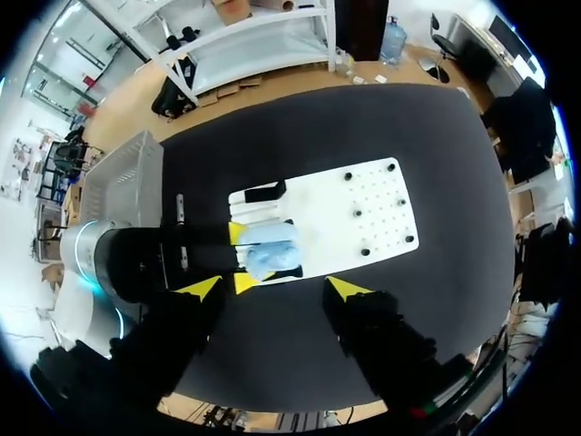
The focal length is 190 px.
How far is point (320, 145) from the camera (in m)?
0.312
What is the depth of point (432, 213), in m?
0.258
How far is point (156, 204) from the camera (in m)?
0.337
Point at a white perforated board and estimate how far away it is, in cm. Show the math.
Position in the image: (321, 202)
Edge pixels: (312, 173), (336, 272)
Span in the image = √((336 − 312)² + (272 − 173)²) = 102 px
Real span ≈ 15.9 cm
Distance = focal length × real span / span in the image = 190 × 15.9 / 102 = 29.6 cm
